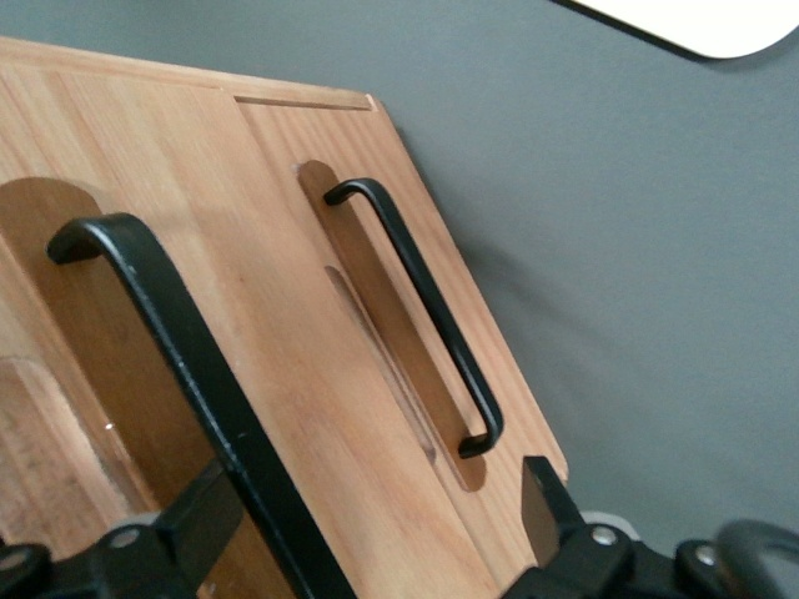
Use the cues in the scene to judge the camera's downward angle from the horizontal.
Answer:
56 deg
